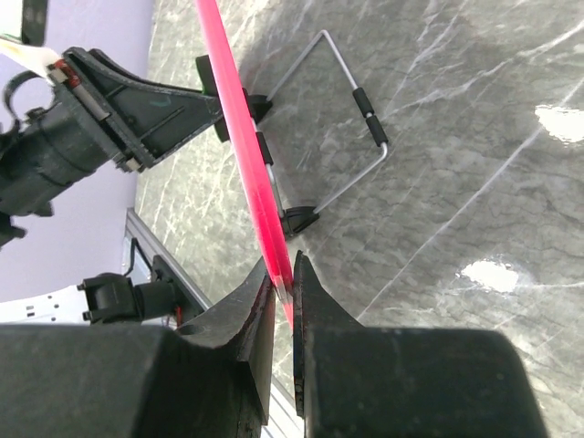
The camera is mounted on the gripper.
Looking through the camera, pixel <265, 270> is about 5 inches away.
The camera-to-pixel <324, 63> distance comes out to 14 inches.
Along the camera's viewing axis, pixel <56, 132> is 11 inches out.
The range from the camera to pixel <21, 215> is 12 inches.
